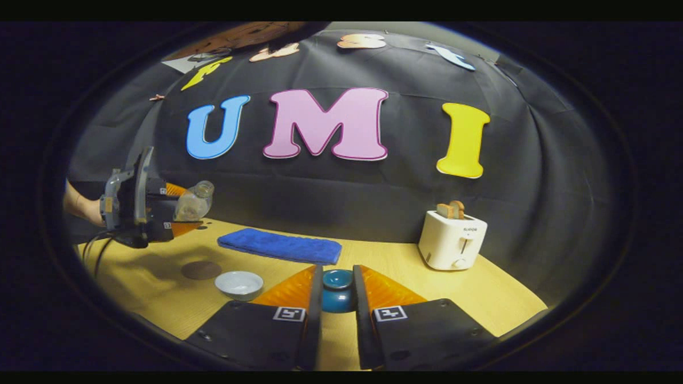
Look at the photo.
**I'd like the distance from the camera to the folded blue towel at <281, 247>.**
~16.7 inches

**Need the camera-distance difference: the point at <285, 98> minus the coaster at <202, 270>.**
~8.8 inches

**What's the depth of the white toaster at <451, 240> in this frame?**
~12.4 inches

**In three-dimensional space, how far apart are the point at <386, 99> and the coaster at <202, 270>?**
~27.7 inches

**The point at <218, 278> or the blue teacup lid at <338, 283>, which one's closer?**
The blue teacup lid at <338, 283>

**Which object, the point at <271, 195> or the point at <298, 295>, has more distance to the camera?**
The point at <271, 195>

